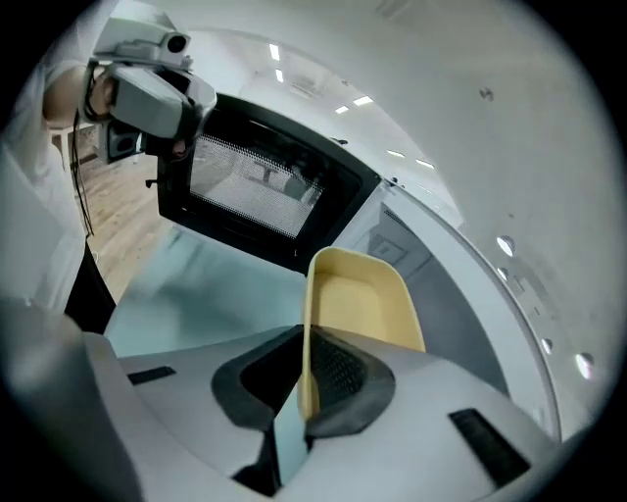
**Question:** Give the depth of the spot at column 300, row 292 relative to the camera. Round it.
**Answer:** 30 cm

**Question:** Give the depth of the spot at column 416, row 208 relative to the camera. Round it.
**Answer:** 14 cm

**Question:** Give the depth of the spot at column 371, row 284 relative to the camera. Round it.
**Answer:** 16 cm

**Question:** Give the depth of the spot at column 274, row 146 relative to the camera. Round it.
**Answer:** 18 cm

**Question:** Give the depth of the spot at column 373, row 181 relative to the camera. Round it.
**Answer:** 19 cm

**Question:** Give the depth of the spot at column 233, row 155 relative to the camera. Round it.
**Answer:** 18 cm

